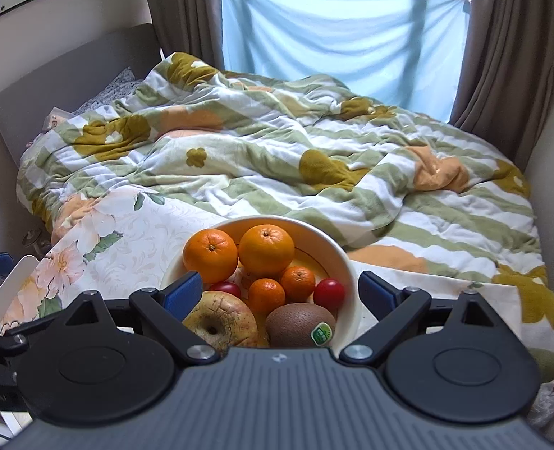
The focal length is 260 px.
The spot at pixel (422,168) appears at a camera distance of 0.653 meters.
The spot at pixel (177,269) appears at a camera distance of 0.266 meters.
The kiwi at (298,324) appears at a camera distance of 0.210 meters.
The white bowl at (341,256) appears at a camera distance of 0.268 meters.
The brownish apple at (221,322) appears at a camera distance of 0.191 meters.
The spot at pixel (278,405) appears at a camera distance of 0.043 meters.
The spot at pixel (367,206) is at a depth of 0.525 meters.
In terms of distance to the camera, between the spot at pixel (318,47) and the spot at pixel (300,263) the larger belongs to the spot at pixel (318,47).
